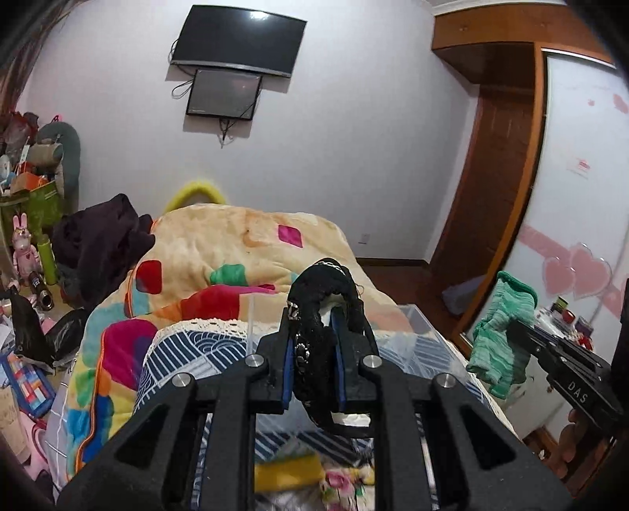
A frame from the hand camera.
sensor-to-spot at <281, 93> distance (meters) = 1.21
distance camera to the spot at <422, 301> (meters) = 1.75
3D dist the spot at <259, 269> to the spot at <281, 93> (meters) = 1.18
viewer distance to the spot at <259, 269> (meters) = 0.58
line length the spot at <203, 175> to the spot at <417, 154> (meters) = 1.61
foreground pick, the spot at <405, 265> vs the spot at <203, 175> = spot at <203, 175>
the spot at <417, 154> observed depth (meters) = 1.73
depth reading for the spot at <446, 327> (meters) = 1.47
